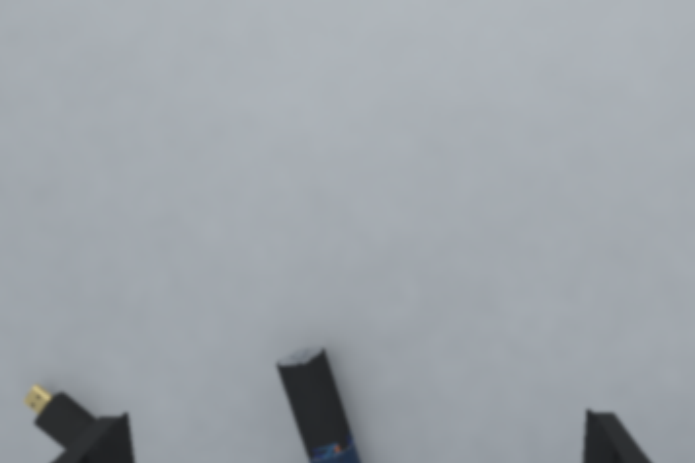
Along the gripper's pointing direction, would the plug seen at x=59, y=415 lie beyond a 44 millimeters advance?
yes
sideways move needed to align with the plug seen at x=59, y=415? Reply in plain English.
96 millimeters to the left, roughly.
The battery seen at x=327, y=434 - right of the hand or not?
no
